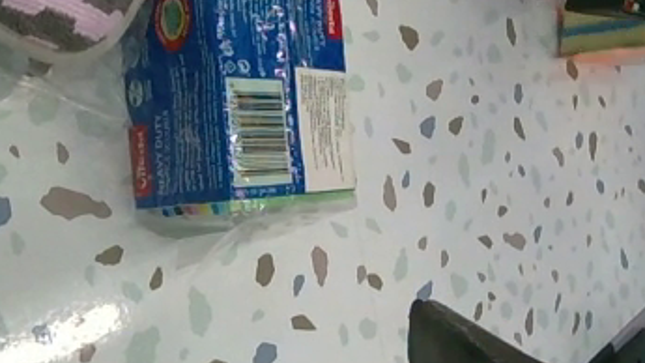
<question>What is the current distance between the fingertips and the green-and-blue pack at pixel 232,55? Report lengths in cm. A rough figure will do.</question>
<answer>about 14 cm</answer>
